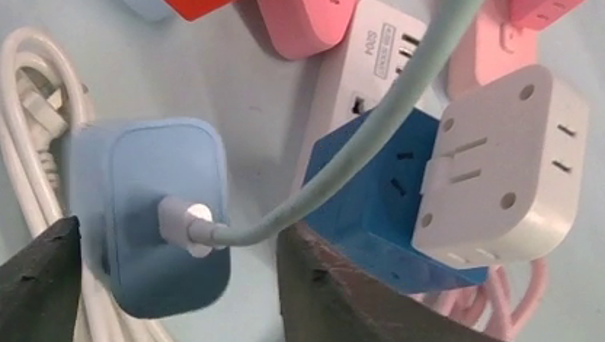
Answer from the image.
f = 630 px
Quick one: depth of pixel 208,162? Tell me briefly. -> The z-distance from the camera to pixel 208,162 is 13.6 centimetres.
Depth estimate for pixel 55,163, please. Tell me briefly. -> The depth of pixel 55,163 is 25.1 centimetres.
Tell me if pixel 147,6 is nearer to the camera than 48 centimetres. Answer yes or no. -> yes
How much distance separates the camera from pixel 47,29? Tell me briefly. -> The z-distance from the camera to pixel 47,29 is 29.4 centimetres.
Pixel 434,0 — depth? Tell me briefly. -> Looking through the camera, pixel 434,0 is about 42.0 centimetres away.
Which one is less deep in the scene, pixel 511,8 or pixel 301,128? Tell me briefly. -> Looking at pixel 511,8 and pixel 301,128, what sits nearer the lens is pixel 301,128.
